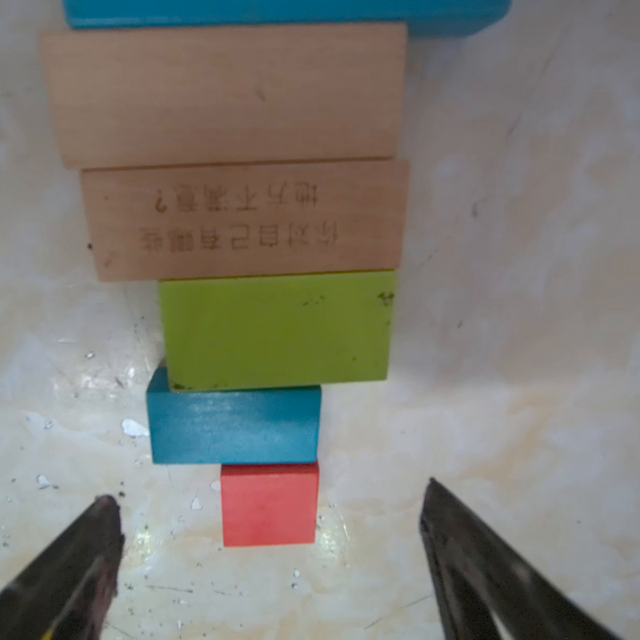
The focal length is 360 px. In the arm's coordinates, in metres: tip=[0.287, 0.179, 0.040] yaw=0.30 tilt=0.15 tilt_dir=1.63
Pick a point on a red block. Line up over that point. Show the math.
Red block: at (268, 494)
Where the gripper would land: (273, 473)
Gap right in the image ≈ -0.001 m
Gap up in the image ≈ -0.007 m
Image right, in the arm's axes = (cos(yaw), sin(yaw)) = (cos(0.30), sin(0.30)) = (0.955, 0.296)
Image up, in the arm's axes = (-sin(yaw), cos(yaw)) = (-0.296, 0.955)
Move = gap right × image right + gap up × image up = -0.001 × (0.955, 0.296) + (-0.007) × (-0.296, 0.955) = (0.001, -0.007) m
Target = tip + move = (0.287, 0.179) + (0.001, -0.007) = (0.288, 0.172) m
Distance to move = √(0.001² + (-0.007)²) = 0.007 m
Lined up before the move (within 0.02 m)? 0.007 < 0.02, so yes
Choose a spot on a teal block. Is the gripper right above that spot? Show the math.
Teal block: at (207, 428)
Where the gripper would land: (273, 473)
Gap right in the image ≈ -0.019 m
Gap up in the image ≈ 0.015 m
Image right, in the arm's axes = (cos(yaw), sin(yaw)) = (cos(0.30), sin(0.30)) = (0.955, 0.296)
Image up, in the arm's axes = (-sin(yaw), cos(yaw)) = (-0.296, 0.955)
Move = gap right × image right + gap up × image up = -0.019 × (0.955, 0.296) + 0.015 × (-0.296, 0.955) = (-0.023, 0.009) m
Target = tip + move = (0.287, 0.179) + (-0.023, 0.009) = (0.264, 0.188) m
Distance to move = √((-0.023)² + 0.009²) = 0.025 m
Lined up (within 0.02 m)? 0.025 ≥ 0.02, so no
